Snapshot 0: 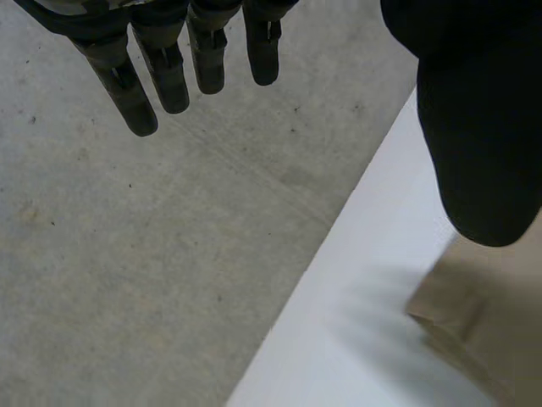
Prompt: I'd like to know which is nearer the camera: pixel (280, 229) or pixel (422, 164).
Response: pixel (422, 164)

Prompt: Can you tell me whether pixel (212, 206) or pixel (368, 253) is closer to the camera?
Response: pixel (368, 253)

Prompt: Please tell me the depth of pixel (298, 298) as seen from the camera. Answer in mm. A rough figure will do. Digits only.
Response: 521

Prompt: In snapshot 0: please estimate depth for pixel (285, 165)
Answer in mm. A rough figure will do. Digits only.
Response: 583

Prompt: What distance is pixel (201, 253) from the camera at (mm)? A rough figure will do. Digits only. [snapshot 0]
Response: 540

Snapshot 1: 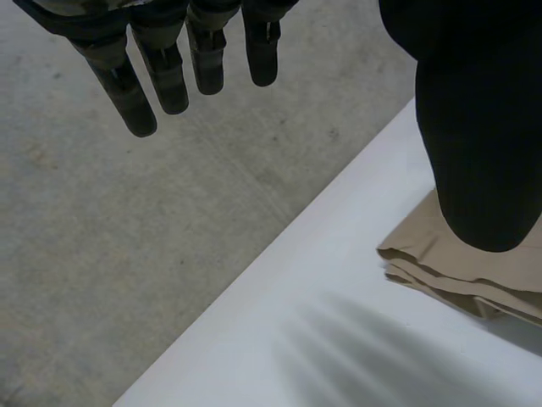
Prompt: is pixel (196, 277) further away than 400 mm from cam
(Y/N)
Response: Y.

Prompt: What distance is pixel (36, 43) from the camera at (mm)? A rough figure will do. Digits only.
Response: 566

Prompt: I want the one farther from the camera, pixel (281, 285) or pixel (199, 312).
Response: pixel (199, 312)

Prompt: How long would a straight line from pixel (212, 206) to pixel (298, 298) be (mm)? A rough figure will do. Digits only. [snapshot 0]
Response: 204

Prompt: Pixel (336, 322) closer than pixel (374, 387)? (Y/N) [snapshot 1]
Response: N.

